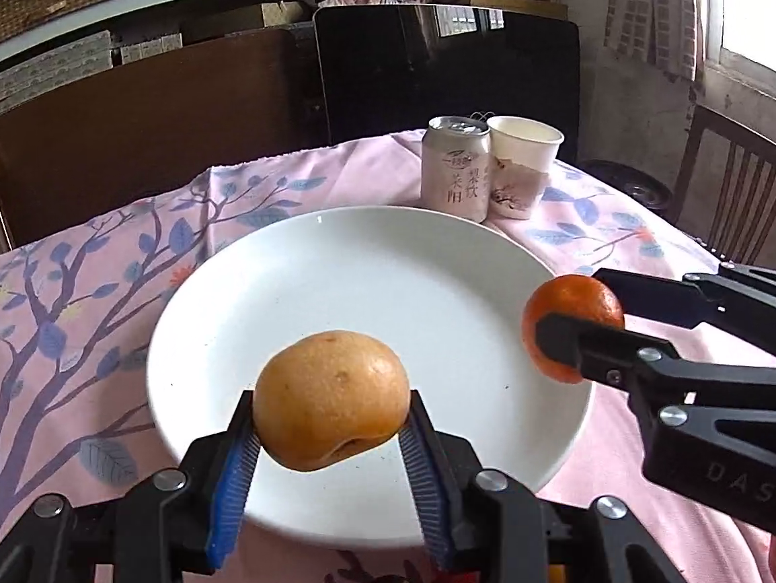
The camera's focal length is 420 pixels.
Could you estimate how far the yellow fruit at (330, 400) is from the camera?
9.2 cm.

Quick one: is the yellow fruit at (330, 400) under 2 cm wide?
Nope.

